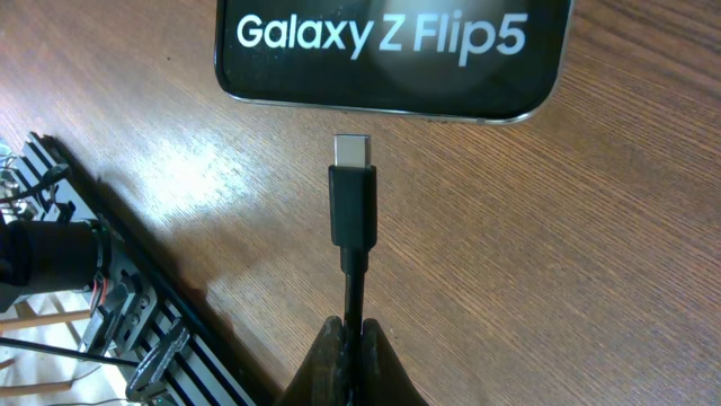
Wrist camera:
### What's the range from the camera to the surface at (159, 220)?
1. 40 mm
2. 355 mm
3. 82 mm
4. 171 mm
2. 355 mm

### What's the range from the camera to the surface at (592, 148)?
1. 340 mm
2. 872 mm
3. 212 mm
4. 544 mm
3. 212 mm

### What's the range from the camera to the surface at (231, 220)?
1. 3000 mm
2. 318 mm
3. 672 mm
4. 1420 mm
2. 318 mm

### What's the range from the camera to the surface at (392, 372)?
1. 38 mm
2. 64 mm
2. 64 mm

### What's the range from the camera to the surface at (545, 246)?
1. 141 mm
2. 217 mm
2. 217 mm

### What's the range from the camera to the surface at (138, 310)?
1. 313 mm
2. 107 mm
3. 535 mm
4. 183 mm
1. 313 mm

